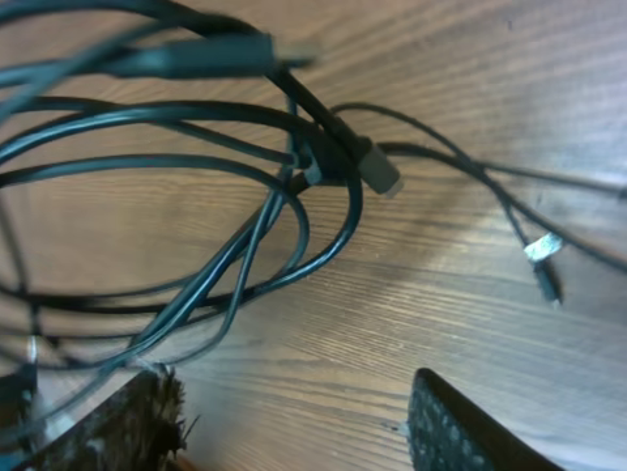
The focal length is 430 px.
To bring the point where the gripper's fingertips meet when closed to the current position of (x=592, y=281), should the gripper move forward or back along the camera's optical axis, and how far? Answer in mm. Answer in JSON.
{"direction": "forward", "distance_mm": 148}

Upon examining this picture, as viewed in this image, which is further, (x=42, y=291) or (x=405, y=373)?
(x=42, y=291)

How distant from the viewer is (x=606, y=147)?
0.235 metres

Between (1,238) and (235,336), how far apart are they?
2.062 ft

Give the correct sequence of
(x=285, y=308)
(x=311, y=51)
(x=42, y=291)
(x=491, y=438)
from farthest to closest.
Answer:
(x=42, y=291) > (x=285, y=308) > (x=311, y=51) > (x=491, y=438)

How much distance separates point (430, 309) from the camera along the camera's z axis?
30.4cm

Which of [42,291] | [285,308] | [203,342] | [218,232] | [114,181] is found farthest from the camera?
[42,291]

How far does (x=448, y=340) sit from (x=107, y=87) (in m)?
0.539

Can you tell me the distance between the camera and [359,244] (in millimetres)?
337

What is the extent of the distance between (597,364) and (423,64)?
8.46 inches

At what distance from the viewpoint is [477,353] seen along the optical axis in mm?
286

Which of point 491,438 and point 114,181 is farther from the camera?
point 114,181

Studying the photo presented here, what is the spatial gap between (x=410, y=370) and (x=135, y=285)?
0.395m

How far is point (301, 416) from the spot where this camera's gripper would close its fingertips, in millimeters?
322

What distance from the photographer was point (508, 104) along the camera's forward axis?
26.3cm

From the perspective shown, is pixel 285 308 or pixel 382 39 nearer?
pixel 382 39

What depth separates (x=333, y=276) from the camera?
355mm

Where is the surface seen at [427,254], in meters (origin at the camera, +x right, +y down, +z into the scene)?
(0.081, 0.013, 0.303)

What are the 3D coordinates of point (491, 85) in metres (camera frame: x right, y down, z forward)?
(0.112, -0.094, 0.268)

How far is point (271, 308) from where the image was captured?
1.322ft

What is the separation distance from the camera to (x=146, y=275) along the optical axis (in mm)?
538

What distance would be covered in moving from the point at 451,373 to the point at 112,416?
272 millimetres

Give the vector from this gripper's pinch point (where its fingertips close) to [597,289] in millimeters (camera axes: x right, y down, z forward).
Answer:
(163, -4, 147)

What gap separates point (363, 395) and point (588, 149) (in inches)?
9.25

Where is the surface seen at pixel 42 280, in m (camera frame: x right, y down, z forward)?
(-0.508, 0.084, 0.772)

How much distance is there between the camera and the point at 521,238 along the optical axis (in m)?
0.264

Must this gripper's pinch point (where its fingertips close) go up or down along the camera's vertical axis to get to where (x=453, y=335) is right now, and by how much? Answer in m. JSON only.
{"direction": "down", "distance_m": 0.034}
